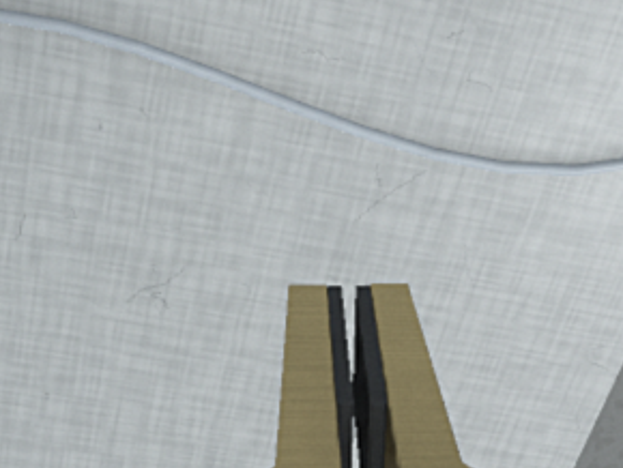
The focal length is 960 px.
(1) Find the depth of the point at (x=243, y=177).
A) 41.6 cm
B) 24.2 cm
Solution: B
(2) Who is nearer to the camera, the point at (x=591, y=54) or the point at (x=95, y=385)?
A) the point at (x=95, y=385)
B) the point at (x=591, y=54)
Solution: B
(3) From where the camera is, is the point at (x=501, y=37) the more distant one compared to the point at (x=136, y=408)?
A) Yes
B) No
Solution: B
(4) What's the depth of the point at (x=538, y=344) in this frame?
A) 55.9 cm
B) 27.3 cm
Solution: B
(5) Need depth of the point at (x=18, y=228) from the camera.
A) 24.6 cm
B) 14.7 cm
Solution: A
